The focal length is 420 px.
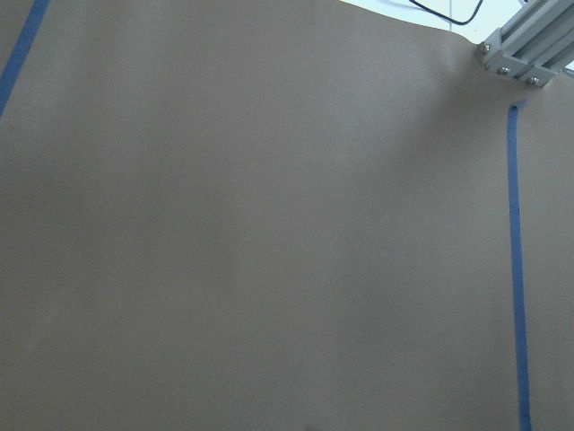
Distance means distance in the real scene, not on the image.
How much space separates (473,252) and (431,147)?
0.093 m

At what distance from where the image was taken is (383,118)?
34.8 centimetres

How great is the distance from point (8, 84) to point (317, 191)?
0.731ft

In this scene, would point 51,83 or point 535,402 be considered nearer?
point 51,83

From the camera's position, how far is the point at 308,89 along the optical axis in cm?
33.7

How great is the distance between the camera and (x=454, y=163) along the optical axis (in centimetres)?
35.3

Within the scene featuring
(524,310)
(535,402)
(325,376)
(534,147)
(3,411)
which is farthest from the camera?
(534,147)

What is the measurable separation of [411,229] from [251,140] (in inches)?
5.52

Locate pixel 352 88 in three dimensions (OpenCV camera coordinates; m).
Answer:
(0.054, -0.108, 0.348)

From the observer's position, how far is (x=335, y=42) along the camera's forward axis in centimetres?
35.8

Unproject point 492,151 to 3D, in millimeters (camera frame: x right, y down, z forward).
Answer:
(181, -59, 367)

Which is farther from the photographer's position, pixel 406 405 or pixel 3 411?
pixel 406 405

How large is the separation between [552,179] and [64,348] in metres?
0.407

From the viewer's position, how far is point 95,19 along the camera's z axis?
0.307 meters

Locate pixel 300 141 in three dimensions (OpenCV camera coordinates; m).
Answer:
(0.010, -0.059, 0.322)

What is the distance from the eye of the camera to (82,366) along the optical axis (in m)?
0.241

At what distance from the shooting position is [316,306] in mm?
286

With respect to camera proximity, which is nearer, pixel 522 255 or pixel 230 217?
pixel 230 217

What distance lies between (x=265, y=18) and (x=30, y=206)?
229 millimetres

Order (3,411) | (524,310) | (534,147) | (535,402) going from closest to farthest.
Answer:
(3,411)
(535,402)
(524,310)
(534,147)

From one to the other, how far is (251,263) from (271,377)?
0.243 ft

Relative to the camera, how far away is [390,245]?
315 mm

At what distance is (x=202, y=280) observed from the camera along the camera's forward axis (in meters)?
0.272
